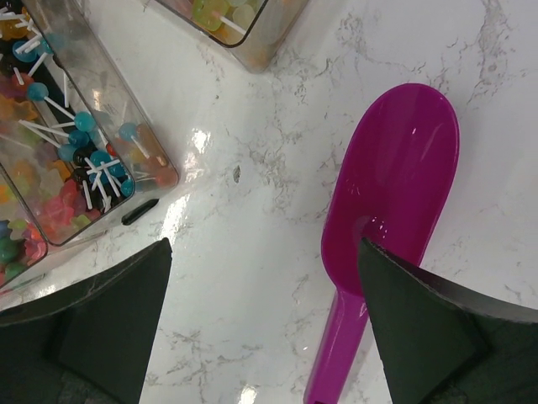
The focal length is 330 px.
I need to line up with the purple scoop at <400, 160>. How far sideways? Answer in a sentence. Seen from the wrist camera, the purple scoop at <400, 160> is offset from the fingertips by 7.4 cm right.
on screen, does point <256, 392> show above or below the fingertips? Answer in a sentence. In the camera image, point <256, 392> is below the fingertips.
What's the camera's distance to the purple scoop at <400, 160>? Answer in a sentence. From the viewpoint of this photo, the purple scoop at <400, 160> is 17.8 cm away.
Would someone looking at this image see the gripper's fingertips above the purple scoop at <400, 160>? No.
